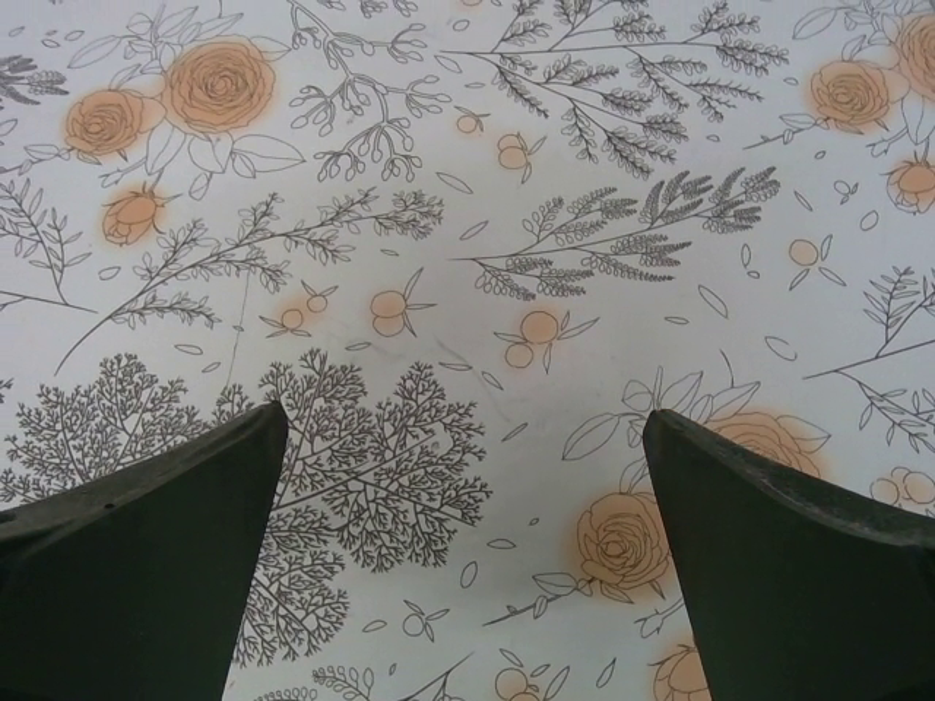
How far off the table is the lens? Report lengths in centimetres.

17.2cm

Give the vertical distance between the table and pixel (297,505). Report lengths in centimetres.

0.0cm

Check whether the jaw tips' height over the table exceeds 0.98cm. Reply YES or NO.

YES

